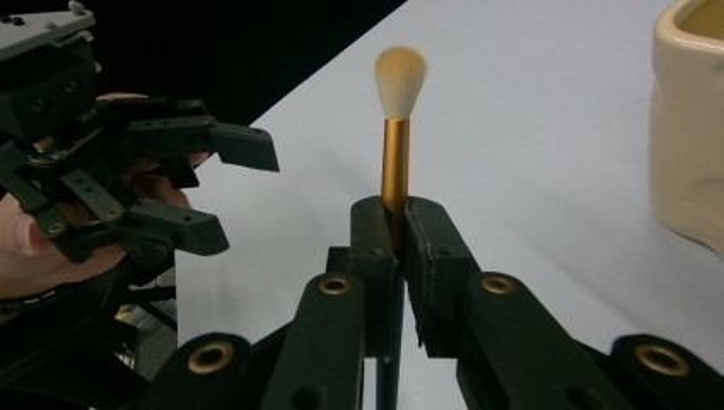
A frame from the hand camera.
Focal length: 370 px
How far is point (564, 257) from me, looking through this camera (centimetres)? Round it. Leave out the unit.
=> 20
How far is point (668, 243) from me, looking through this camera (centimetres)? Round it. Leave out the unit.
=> 18
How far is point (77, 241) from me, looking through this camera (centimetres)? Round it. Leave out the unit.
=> 17
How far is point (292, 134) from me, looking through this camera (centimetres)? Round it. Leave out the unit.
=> 45
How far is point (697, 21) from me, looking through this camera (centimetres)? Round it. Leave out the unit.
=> 13
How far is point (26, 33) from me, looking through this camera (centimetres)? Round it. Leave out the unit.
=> 18
